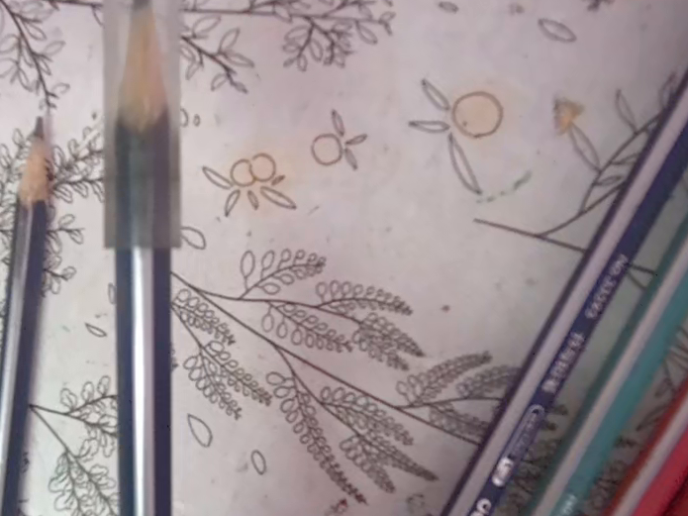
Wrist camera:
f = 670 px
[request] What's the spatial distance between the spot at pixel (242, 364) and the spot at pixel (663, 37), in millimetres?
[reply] 93
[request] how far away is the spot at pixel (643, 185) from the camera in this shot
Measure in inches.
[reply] 5.6
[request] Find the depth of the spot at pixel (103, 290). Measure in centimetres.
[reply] 13.4
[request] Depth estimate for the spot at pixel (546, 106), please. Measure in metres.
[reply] 0.146
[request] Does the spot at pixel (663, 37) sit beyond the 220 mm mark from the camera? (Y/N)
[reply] N
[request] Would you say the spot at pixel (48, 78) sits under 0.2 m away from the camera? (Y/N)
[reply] Y
